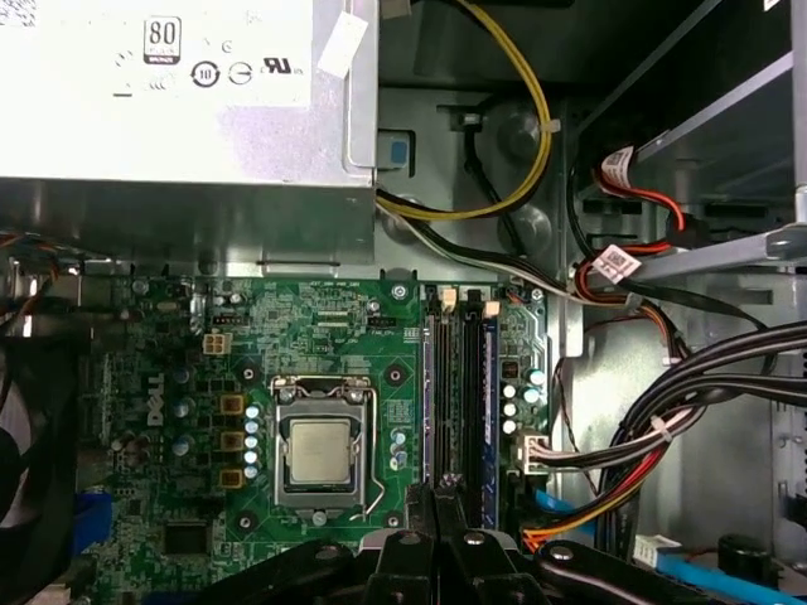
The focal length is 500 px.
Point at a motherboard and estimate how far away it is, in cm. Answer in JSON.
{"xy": [267, 415], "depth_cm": 25.4}
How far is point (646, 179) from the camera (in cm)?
22.8
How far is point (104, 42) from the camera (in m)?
0.117
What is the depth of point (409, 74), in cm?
26.5
